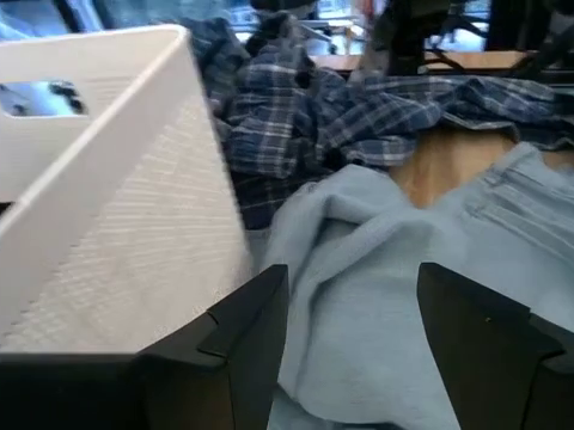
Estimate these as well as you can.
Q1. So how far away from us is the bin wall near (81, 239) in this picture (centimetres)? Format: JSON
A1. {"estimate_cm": 14.8}

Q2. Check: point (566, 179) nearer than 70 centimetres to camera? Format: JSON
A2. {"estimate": true}

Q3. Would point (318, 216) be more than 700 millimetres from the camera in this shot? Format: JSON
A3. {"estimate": false}

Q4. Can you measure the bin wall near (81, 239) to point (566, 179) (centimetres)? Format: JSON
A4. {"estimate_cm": 40.8}

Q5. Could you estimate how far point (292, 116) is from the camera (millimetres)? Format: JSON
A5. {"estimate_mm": 431}

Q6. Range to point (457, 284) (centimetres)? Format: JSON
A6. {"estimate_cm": 8.4}

